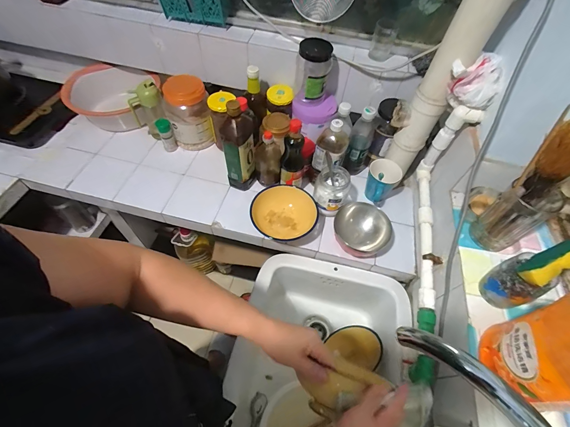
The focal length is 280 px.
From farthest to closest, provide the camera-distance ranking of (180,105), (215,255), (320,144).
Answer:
1. (215,255)
2. (180,105)
3. (320,144)

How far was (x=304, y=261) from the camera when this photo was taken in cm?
76.3

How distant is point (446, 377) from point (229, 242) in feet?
2.76

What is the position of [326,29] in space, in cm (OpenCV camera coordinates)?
(11.9, -52.0, 79.0)

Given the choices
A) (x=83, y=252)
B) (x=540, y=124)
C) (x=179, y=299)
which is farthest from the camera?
(x=540, y=124)

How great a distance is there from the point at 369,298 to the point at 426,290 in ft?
0.94

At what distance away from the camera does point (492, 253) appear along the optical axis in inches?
21.78

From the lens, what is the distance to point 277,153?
2.748 ft

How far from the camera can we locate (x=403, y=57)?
2.537 ft

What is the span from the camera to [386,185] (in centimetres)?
77.0

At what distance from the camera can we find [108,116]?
87.7 cm

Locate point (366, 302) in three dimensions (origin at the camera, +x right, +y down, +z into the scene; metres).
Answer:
(0.245, 0.266, 0.836)

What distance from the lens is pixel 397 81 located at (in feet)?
2.53

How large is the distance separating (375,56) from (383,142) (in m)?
0.24

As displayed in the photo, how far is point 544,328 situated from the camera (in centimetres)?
34.7

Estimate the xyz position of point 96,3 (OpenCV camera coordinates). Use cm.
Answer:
(-58.2, -64.6, 86.0)

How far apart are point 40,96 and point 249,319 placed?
1.15 m

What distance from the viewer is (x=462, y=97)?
1.884 ft

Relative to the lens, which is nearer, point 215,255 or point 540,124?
point 540,124

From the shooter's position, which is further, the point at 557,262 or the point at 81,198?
the point at 81,198

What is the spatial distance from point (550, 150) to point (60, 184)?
1.15 meters

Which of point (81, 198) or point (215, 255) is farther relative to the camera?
point (215, 255)

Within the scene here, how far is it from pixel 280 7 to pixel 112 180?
70.9 centimetres
